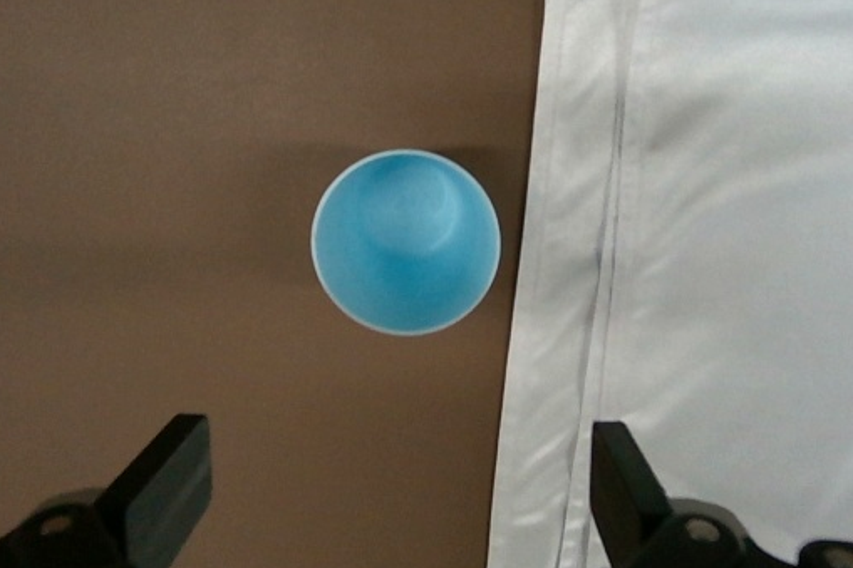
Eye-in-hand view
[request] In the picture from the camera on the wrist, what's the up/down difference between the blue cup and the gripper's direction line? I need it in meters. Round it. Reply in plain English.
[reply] Approximately 0.03 meters up.
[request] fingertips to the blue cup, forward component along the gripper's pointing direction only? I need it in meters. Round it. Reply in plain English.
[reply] 0.18 meters ahead.
